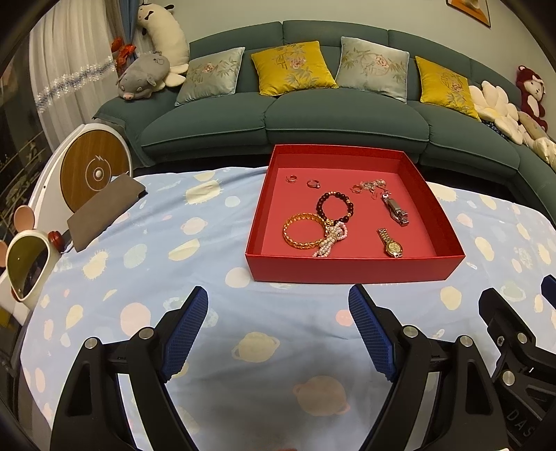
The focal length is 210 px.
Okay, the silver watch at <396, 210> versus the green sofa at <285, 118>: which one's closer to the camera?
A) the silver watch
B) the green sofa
A
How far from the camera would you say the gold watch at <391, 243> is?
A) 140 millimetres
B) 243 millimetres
B
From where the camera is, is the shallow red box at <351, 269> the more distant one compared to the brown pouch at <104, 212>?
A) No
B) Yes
A
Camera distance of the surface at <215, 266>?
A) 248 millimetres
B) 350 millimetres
A
